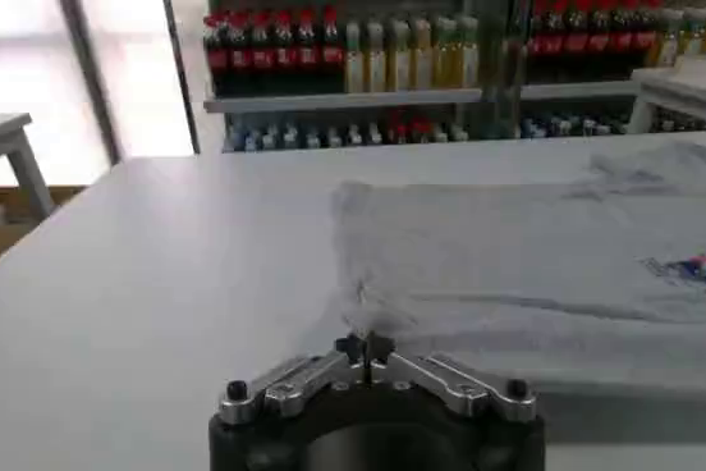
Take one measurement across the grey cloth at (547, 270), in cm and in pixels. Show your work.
Real size ~ 28.5 cm
Opposite edges: (340, 270), (681, 270)
Size in pixels = 681 - 340 = 341 px
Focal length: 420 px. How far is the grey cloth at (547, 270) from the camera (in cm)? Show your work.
Depth = focal length * real size / size in pixels = 420 * 28.5 / 341 = 35.1 cm
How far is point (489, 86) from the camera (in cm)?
130.8
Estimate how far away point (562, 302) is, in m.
0.317
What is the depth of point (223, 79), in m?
1.342
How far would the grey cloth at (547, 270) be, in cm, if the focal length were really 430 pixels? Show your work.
Depth = focal length * real size / size in pixels = 430 * 28.5 / 341 = 35.9 cm
